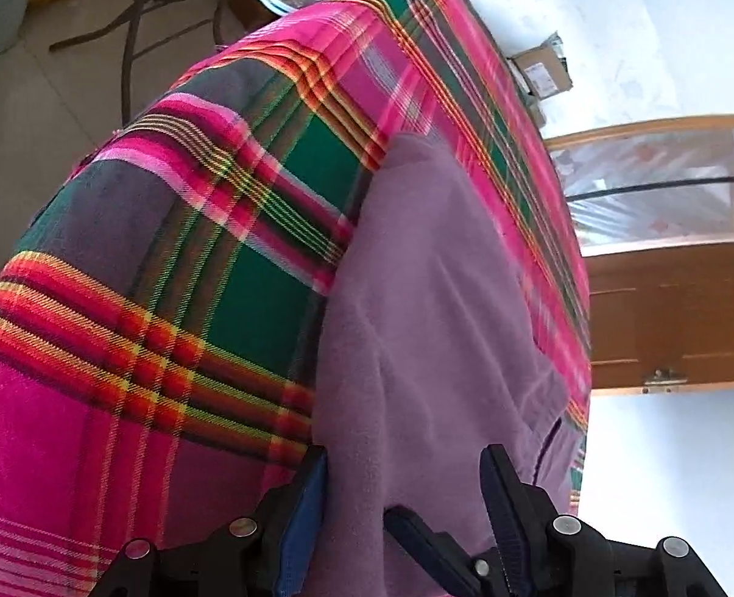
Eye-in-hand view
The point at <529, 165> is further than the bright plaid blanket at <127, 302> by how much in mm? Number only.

377

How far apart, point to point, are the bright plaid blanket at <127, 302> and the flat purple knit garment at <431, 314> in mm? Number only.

131

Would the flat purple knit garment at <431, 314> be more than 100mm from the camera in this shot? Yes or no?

yes

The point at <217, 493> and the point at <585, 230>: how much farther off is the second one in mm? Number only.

1757

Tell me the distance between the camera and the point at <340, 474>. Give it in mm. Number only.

114

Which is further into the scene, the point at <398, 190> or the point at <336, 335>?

point at <398, 190>

